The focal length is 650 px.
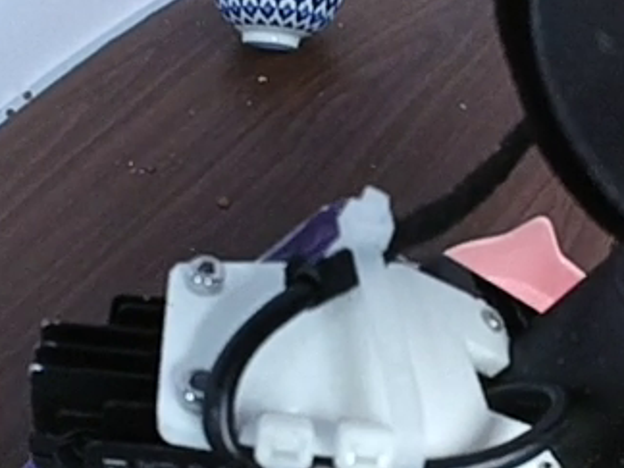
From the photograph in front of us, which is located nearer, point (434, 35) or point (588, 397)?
point (588, 397)

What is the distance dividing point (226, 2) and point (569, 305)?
46.4 centimetres

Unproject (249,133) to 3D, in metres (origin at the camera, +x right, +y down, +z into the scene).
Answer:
(-0.050, -0.080, 0.512)

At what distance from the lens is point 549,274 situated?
37.5 cm

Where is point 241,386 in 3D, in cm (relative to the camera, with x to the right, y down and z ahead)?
(-1.0, 2.2, 9.1)

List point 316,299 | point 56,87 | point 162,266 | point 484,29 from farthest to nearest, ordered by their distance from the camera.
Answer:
point 484,29 → point 56,87 → point 162,266 → point 316,299

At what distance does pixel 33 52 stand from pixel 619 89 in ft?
2.004

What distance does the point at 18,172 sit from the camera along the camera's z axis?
49.5cm

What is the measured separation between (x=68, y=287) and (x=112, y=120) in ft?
0.535

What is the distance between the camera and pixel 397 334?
99 mm

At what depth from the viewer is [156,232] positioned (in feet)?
1.490

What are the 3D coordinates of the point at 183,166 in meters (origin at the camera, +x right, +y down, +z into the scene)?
(-0.099, -0.052, 0.492)

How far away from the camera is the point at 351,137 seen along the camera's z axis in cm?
50.7

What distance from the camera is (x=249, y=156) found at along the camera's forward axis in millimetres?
497

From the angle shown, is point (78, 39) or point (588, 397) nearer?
point (588, 397)

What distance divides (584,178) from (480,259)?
1.124 feet

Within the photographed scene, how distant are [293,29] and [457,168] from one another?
18.0cm

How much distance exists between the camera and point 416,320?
0.105 metres

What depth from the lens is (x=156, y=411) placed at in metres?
0.095

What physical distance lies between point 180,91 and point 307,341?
48.2 centimetres

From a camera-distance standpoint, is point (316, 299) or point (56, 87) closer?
point (316, 299)

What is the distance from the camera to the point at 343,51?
1.891 feet

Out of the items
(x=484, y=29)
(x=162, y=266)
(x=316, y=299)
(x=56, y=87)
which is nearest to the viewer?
(x=316, y=299)
